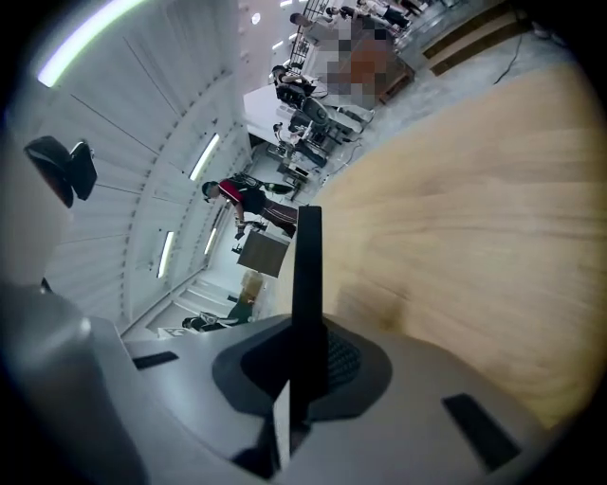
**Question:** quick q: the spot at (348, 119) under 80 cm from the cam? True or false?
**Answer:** False.

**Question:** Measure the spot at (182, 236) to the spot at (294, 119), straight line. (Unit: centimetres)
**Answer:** 433.1 cm.

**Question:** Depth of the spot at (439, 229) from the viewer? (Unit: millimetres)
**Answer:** 110 mm.

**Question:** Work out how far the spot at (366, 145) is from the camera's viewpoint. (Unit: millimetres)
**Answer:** 1531 mm.

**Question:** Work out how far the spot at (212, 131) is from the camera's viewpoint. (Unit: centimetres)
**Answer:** 259.3 cm.

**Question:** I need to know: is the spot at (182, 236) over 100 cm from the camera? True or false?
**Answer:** True.

